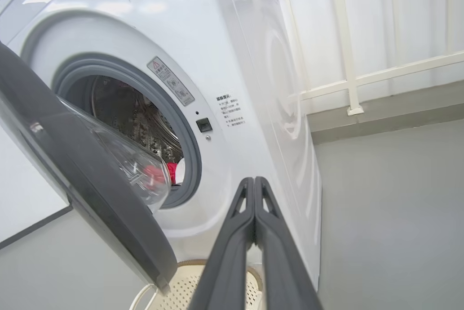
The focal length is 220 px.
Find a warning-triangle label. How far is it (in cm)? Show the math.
Location: (170, 81)
Opposite edges: (151, 60), (191, 102)
Size in pixels = √((191 − 151)² + (102 − 60)²) = 58 px
Real size ≈ 8.2 cm
Depth = focal length × real size ÷ size in pixels = 220 × 8.2 ÷ 58 = 31.1 cm
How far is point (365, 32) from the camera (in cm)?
97.1
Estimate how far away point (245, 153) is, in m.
0.342
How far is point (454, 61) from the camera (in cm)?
91.5
